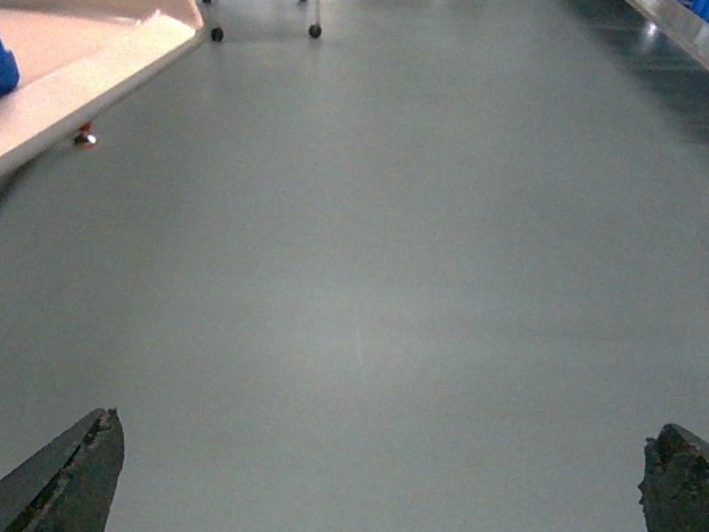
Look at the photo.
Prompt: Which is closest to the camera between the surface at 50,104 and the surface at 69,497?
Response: surface at 69,497

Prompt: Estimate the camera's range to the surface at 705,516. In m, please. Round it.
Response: 0.08

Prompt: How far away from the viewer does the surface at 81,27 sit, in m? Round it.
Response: 0.25

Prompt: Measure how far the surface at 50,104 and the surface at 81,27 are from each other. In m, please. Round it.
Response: 0.07

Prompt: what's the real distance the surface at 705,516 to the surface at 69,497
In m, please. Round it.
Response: 0.08

